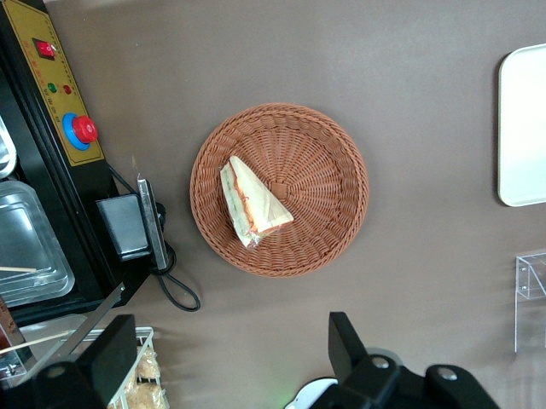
The Euclidean distance from the surface at 386,220 to the surface at 275,71 measures 33 centimetres.
The surface at 287,259 sits 60 centimetres from the camera.
The Euclidean distance from the surface at 401,31 to the surface at 403,129 measures 16 centimetres.
Between the surface at 386,220 and the surface at 401,31, the one more in the foreground is the surface at 401,31.
The camera is separated from the surface at 34,27 by 47 centimetres.
